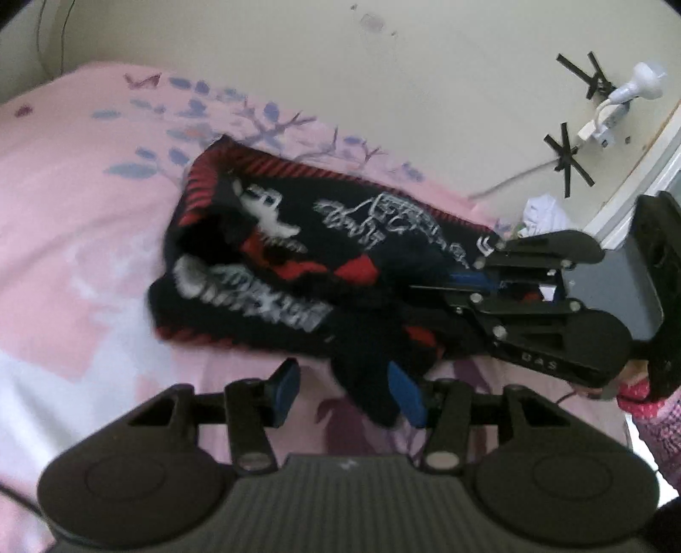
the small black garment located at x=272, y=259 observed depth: 19 centimeters.
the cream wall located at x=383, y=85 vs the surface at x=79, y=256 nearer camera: The surface at x=79, y=256.
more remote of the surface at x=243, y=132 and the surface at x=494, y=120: The surface at x=494, y=120.
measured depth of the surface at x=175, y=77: 35 centimeters.
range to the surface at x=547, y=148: 52 centimeters.
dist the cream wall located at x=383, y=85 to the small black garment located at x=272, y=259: 41 centimeters.
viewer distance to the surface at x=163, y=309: 13 centimeters.
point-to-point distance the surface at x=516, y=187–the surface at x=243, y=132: 55 centimeters.
